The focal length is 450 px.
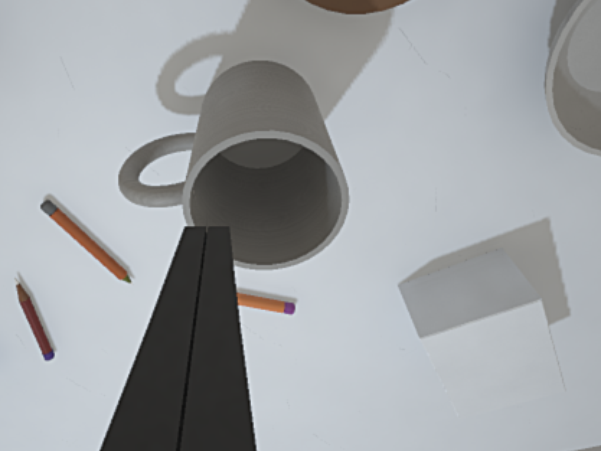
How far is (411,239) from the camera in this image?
1.061ft

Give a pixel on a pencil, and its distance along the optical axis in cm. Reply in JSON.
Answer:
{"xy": [35, 322], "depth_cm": 32.6}

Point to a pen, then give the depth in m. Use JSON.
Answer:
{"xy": [84, 241], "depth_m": 0.286}

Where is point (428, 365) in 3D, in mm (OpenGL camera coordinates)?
(103, -115, -406)

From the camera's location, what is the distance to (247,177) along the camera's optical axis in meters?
0.260

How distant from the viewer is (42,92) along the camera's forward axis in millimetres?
232

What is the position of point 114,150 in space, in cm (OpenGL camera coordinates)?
(-11.4, 4.6, -25.8)

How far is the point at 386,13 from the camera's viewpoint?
23.2 centimetres

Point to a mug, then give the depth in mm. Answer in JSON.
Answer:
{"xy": [257, 176], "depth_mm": 264}

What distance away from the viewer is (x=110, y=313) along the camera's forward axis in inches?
13.28

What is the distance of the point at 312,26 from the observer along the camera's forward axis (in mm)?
231

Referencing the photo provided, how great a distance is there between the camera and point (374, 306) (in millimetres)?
359

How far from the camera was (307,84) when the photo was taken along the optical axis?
247 mm
